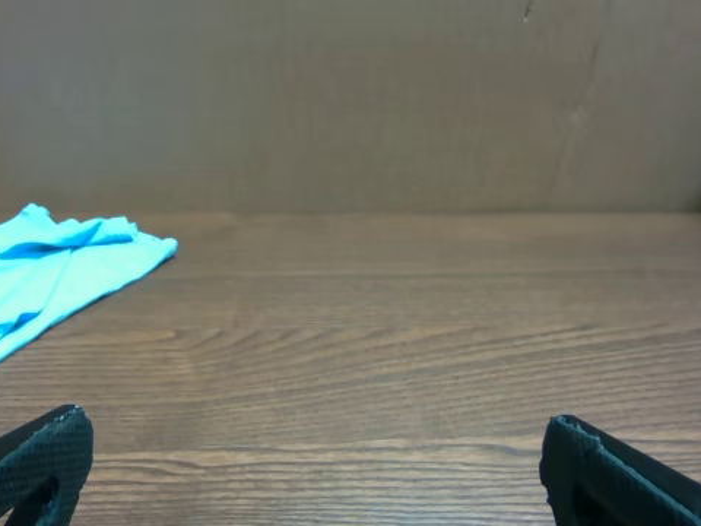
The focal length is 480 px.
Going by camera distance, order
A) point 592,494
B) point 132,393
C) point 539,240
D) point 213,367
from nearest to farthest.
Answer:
point 592,494 → point 132,393 → point 213,367 → point 539,240

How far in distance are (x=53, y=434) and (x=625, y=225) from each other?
2.316 feet

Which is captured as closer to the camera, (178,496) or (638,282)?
(178,496)

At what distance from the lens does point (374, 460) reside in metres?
0.291

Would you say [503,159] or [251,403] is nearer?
[251,403]

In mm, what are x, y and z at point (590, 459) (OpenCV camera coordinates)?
(41, 33, 82)

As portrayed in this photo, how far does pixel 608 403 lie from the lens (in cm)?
35.0

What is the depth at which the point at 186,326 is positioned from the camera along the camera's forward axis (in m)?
0.391

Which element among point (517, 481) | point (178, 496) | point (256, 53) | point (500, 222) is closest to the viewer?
point (178, 496)

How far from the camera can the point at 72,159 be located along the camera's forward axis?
0.539 m

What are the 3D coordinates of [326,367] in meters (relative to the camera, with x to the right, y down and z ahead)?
(-0.019, 0.079, 0.361)

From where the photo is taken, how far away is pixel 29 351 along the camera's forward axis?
0.349 meters

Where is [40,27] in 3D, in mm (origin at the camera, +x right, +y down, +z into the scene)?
(-318, -242, 462)

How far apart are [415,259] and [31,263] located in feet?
1.277

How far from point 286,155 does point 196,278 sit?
0.663 feet

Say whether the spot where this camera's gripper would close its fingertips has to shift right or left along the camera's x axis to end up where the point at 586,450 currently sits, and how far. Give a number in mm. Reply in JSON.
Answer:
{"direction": "right", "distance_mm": 48}

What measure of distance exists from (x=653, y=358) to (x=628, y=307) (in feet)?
0.256

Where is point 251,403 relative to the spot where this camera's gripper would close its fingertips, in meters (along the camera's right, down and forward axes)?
(-0.061, 0.063, 0.227)

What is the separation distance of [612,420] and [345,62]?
0.426 metres

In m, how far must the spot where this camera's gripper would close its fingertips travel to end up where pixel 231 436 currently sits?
0.227

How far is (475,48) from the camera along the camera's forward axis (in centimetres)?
54.3

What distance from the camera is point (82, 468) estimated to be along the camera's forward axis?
89 millimetres

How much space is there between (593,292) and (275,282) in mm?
317

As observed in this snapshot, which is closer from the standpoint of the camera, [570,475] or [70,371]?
[570,475]

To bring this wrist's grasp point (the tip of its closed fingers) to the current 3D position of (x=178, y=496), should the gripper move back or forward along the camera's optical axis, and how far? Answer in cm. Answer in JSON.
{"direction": "forward", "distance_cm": 16.3}

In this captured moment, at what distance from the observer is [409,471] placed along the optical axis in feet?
0.940

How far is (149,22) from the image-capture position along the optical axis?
476 mm
